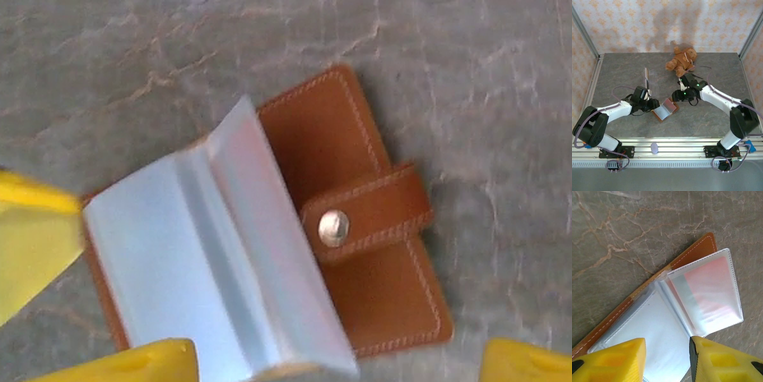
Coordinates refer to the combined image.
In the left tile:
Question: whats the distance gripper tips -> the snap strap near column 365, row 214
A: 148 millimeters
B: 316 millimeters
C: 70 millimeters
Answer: C

